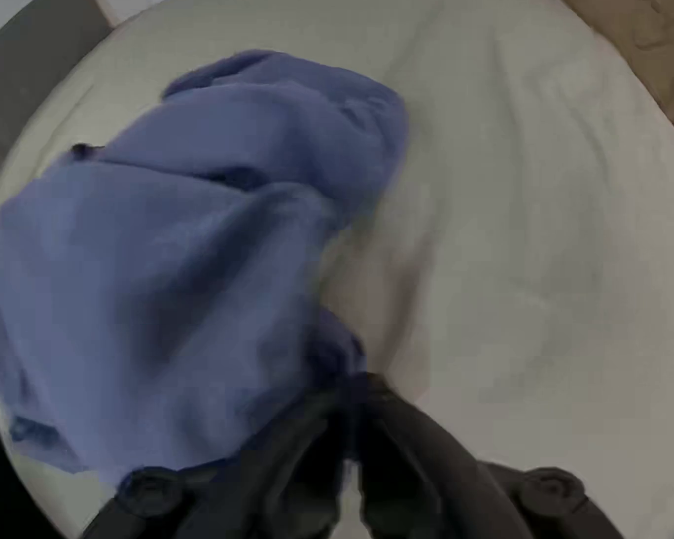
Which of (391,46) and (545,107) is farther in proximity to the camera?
(391,46)

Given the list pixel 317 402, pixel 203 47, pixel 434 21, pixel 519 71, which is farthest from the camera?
pixel 203 47

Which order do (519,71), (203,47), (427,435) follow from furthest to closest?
(203,47), (519,71), (427,435)

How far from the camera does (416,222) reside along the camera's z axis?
140 mm

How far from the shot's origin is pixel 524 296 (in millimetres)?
120

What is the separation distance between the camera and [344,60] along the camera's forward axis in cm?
18.8

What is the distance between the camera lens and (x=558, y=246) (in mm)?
122

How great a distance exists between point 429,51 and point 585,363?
26.2cm

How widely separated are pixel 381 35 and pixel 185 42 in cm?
26.2

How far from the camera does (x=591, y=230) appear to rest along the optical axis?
12.1 cm

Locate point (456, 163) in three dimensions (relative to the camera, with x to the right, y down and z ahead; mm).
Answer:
(69, -61, 144)

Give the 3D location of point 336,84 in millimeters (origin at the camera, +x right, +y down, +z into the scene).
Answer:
(-2, -128, 166)

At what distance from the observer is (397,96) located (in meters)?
0.161

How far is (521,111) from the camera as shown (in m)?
0.155

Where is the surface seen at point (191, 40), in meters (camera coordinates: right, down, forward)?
(-0.197, -0.298, 0.253)

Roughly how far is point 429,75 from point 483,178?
0.104 meters

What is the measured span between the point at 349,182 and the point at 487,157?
0.282 feet

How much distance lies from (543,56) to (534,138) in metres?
0.166

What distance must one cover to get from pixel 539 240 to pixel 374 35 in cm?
23.2

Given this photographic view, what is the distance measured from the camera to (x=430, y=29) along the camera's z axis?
0.666 ft

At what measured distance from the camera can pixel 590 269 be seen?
115 mm

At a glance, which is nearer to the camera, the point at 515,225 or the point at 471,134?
the point at 515,225

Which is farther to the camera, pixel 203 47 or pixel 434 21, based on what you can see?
pixel 203 47
